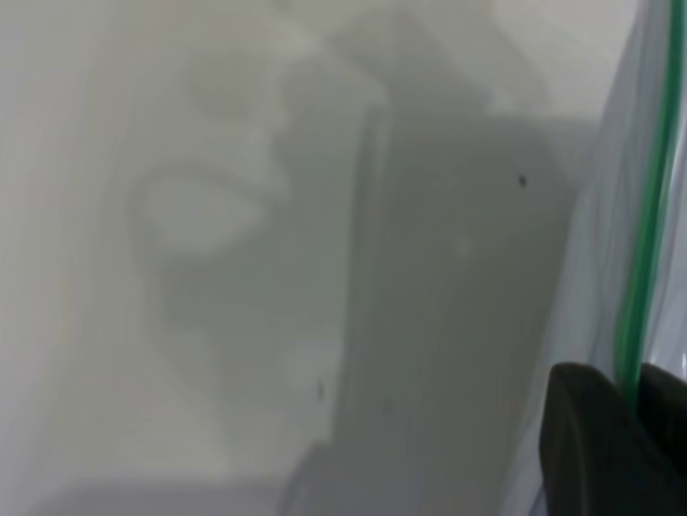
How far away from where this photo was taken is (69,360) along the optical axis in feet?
0.799

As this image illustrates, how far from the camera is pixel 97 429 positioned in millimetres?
239

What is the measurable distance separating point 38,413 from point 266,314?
89 millimetres

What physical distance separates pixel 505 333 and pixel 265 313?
106 mm

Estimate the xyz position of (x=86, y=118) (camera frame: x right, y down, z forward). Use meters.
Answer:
(-0.109, -0.061, 0.274)

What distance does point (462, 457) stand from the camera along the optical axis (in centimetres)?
26.9

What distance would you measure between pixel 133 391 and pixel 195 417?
0.081 ft

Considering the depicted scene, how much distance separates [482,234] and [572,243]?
0.151 feet

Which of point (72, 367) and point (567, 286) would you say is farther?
point (567, 286)

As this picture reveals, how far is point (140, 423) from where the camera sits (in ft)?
0.797

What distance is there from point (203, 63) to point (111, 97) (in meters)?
0.043

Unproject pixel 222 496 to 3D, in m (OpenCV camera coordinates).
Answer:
(-0.047, 0.084, 0.242)

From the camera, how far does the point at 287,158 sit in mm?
291

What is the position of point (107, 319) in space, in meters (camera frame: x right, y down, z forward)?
(-0.092, 0.020, 0.251)

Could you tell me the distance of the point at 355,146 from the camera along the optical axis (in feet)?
0.990

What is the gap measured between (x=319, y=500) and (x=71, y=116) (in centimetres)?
18.4

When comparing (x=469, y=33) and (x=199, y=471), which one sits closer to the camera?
(x=199, y=471)

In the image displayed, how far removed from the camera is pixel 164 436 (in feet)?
0.799

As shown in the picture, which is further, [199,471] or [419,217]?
[419,217]

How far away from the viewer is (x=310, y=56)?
31.1cm

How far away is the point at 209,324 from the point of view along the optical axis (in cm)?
26.0
